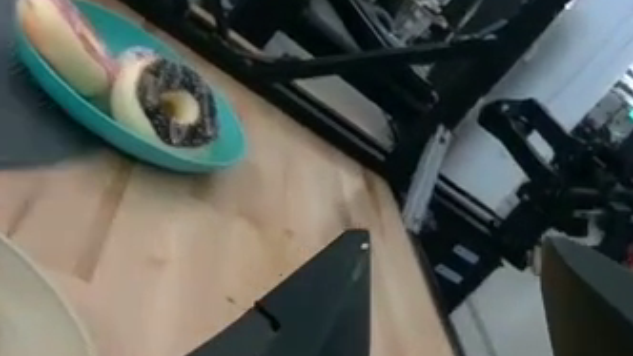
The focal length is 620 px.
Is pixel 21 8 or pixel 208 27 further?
pixel 208 27

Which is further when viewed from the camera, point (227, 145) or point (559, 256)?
point (227, 145)

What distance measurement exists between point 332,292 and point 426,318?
533 mm

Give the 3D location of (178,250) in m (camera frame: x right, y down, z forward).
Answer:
(-0.086, 0.046, 0.414)

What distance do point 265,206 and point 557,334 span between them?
453 mm

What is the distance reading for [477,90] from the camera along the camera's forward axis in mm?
830

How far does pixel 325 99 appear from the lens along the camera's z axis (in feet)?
2.702

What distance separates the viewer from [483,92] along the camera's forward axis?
83.3 cm

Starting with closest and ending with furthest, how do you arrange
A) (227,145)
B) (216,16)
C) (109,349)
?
(109,349) → (227,145) → (216,16)

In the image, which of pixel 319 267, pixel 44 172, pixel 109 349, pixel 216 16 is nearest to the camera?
pixel 319 267

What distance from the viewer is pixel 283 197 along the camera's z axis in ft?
1.896

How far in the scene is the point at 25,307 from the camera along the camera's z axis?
0.295 m

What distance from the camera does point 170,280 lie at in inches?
15.22

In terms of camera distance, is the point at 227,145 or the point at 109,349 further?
the point at 227,145

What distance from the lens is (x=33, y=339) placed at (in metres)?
0.290

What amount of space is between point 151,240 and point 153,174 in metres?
0.073

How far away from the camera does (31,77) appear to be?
450 mm

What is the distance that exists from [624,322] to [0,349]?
0.271 metres

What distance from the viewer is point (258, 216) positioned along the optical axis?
0.515m

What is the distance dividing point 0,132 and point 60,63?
79mm

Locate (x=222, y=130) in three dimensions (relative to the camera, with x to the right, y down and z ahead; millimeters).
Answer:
(-79, -42, 553)

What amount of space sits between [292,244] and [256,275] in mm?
74

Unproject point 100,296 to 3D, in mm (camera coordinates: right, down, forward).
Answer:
(-110, 61, 343)
